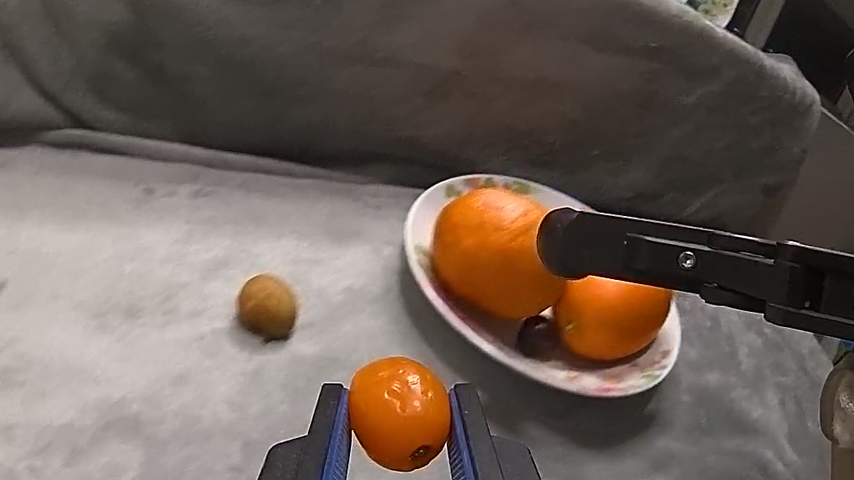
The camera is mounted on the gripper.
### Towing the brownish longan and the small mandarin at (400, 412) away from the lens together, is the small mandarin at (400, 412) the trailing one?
yes

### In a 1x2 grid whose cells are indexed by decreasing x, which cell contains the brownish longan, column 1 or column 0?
column 1

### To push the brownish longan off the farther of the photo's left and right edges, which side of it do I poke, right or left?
left

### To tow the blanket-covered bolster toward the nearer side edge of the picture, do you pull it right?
no

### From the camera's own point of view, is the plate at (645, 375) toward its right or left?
right

